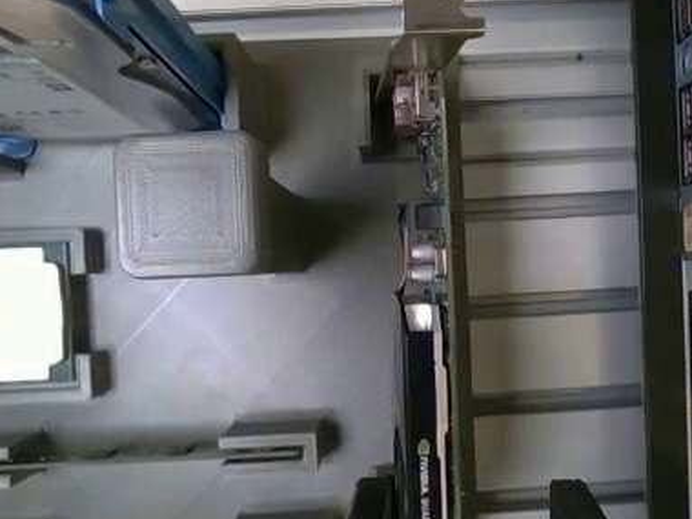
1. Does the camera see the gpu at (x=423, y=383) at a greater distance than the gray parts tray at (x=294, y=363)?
no
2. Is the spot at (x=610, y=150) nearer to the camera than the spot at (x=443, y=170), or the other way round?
The spot at (x=443, y=170) is in front.
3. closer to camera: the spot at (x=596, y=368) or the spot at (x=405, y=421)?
The spot at (x=405, y=421) is closer.
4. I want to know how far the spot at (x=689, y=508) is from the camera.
Roughly 26.0 cm from the viewpoint.
